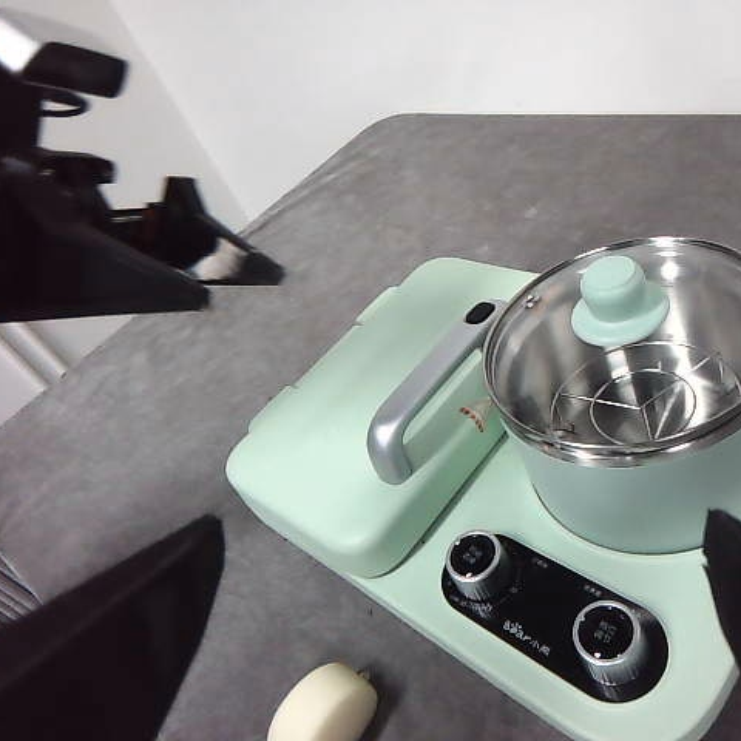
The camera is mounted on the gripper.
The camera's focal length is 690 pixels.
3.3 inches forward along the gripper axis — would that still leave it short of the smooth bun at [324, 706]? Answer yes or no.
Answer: yes
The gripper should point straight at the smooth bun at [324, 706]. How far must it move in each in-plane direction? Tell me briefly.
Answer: 3.1 inches left and 9.7 inches down.
